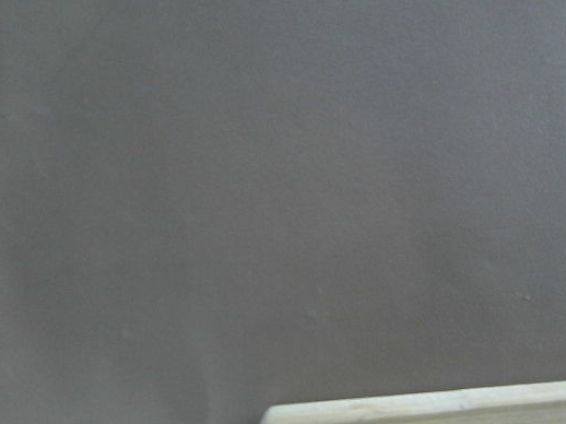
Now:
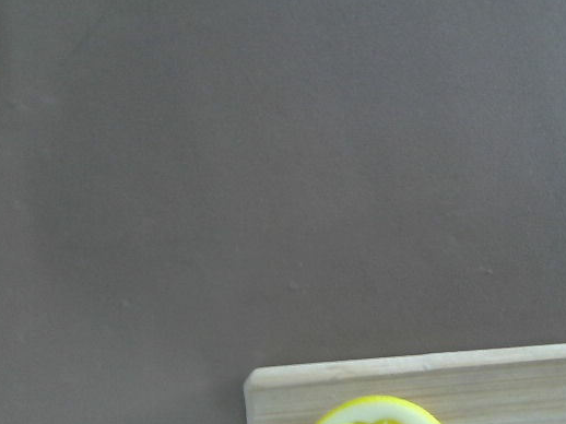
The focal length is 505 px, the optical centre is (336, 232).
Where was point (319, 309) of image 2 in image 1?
[341, 340]
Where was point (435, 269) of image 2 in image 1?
[467, 295]
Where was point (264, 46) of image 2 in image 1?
[280, 52]
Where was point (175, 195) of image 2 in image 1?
[182, 214]
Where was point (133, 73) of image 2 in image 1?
[136, 81]
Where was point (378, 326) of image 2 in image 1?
[406, 358]
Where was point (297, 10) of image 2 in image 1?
[316, 13]
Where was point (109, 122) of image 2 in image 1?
[110, 135]
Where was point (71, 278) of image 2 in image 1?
[66, 306]
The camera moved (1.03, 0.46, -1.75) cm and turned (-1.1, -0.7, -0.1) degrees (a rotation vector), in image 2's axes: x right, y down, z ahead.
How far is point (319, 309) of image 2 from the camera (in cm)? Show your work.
Same point in image 1: (341, 340)
Lens distortion: small
Corrected for the turn = (341, 340) rotated by (1.1, 0.7, 0.1) degrees = (347, 330)
Shift in x = 347 - 319 = 28 px
Pixels from centre = 347 - 336 = 11 px
Depth = (focal length * move right - pixels from centre * move ahead) / shift = (505 * 1.03 - 11 * (-1.75)) / 28 = (520.15 - (-19.25)) / 28 = 539.4 / 28 = 19.3 cm
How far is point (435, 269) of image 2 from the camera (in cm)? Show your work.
Same point in image 1: (467, 295)
Lens distortion: small
Corrected for the turn = (467, 295) rotated by (1.1, 0.7, 0.1) degrees = (473, 286)
Shift in x = 473 - 435 = 38 px
Pixels from centre = 473 - 336 = 137 px
Depth = (focal length * move right - pixels from centre * move ahead) / shift = (505 * 1.03 - 137 * (-1.75)) / 38 = (520.15 - (-239.75)) / 38 = 759.9 / 38 = 20.0 cm
